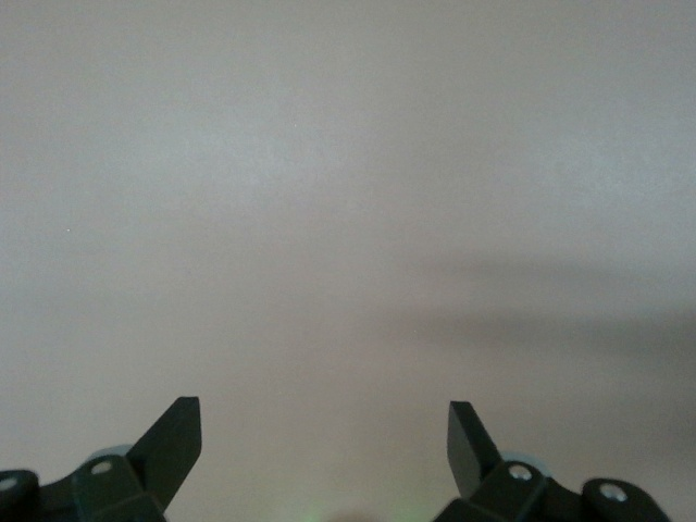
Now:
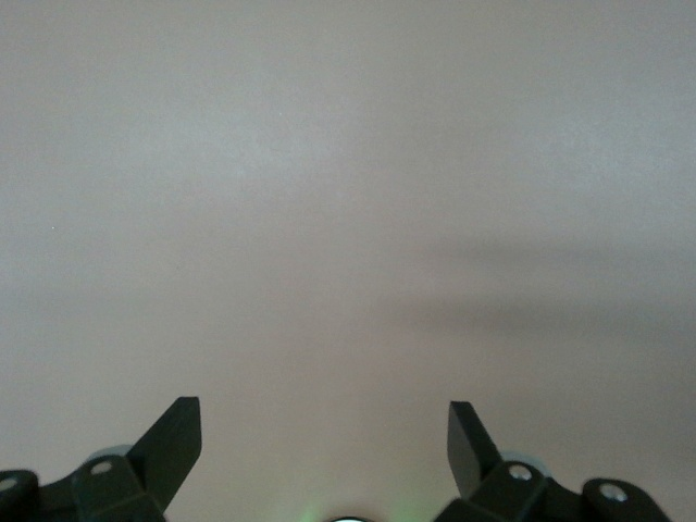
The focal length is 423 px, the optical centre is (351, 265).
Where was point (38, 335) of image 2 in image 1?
[48, 335]
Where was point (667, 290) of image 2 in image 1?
[666, 306]
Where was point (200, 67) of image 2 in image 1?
[219, 78]
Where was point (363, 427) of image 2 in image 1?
[367, 434]
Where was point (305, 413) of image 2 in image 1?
[309, 419]
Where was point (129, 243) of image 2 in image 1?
[143, 246]
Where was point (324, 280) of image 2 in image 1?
[333, 287]
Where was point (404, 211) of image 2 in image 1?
[412, 222]
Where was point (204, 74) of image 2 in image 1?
[223, 85]
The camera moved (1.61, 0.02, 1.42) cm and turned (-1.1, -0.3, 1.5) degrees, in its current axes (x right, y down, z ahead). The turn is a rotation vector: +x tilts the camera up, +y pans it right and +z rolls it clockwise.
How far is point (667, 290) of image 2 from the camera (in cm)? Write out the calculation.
Match in image 1: (666, 306)
Lens distortion: small
With the camera's turn undone = (666, 306) rotated by (1.1, 0.3, -1.5) degrees = (670, 290)
Shift in x = 670 - 667 = 3 px, too small to triangulate
Estimated depth ~ 59.7 cm
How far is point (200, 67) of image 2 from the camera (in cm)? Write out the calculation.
Match in image 1: (219, 78)
Lens distortion: small
With the camera's turn undone = (219, 78) rotated by (1.1, 0.3, -1.5) degrees = (215, 72)
Shift in x = 215 - 200 = 15 px
Pixels from centre = 215 - 351 = -136 px
Depth = (focal length * move right - pixels from centre * move ahead) / shift = (423 * 1.61 - (-136) * 1.42) / 15 = (681.03 - (-193.12)) / 15 = 874.15 / 15 = 58.3 cm
